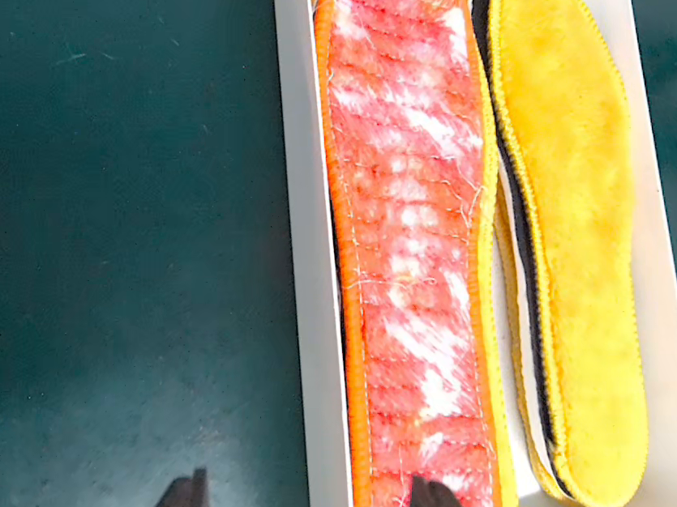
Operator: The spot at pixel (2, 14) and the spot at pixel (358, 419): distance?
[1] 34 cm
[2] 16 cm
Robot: 2
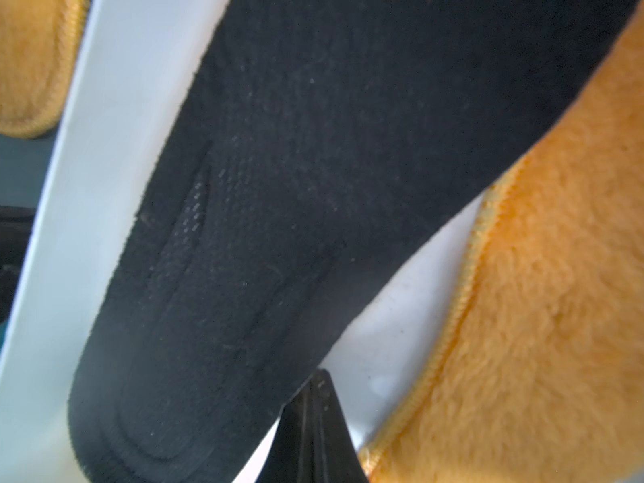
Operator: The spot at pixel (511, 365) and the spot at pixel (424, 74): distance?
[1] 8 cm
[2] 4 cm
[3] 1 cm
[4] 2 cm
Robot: 1
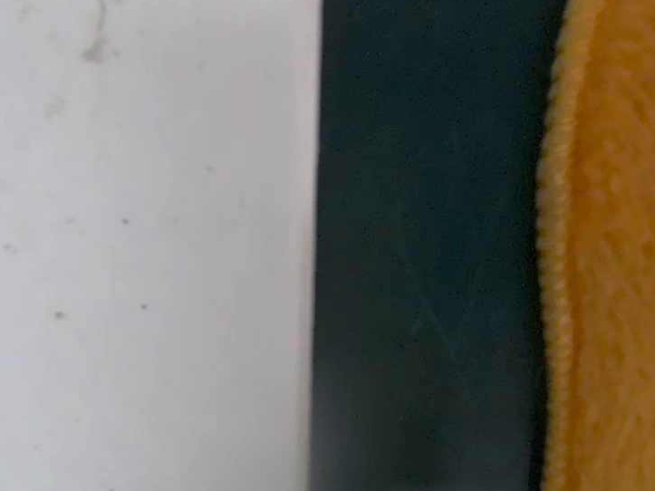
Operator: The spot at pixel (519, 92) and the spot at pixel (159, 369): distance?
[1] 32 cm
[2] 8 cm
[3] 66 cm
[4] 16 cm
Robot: 2
